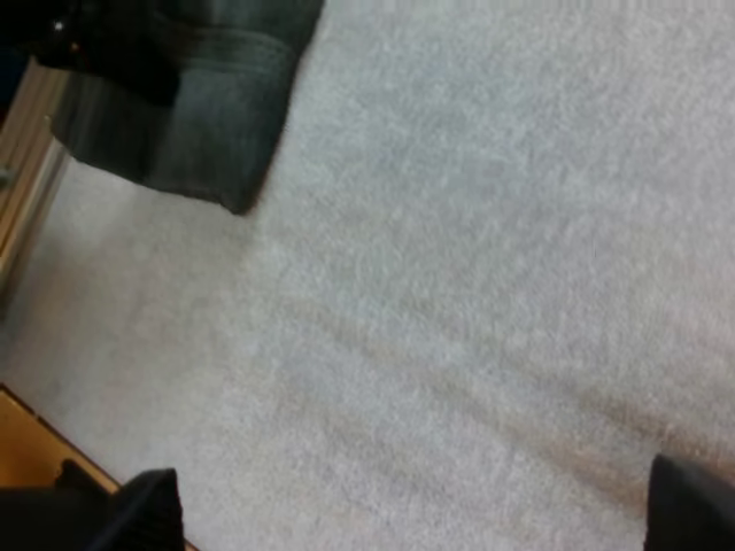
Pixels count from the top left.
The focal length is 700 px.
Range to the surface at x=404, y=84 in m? 0.38
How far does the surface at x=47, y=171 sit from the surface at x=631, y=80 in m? 0.43
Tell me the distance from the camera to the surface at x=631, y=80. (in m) 0.32
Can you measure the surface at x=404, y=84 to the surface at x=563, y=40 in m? 0.09
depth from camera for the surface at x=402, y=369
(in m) 0.36
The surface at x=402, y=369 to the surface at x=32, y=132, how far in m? 0.38
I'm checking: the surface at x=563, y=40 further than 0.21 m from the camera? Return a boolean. true
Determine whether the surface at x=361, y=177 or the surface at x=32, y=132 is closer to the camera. surface at x=361, y=177
